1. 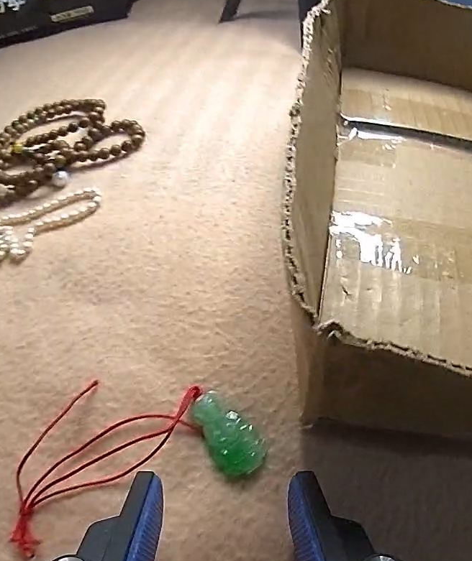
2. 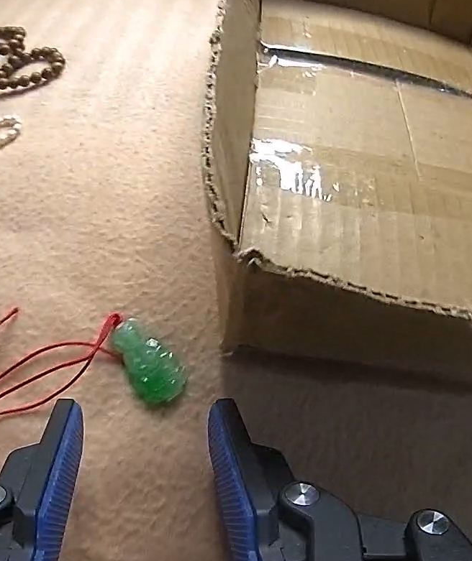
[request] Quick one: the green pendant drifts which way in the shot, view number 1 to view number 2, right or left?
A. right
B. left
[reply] B
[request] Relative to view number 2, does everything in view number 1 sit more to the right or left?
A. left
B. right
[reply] B
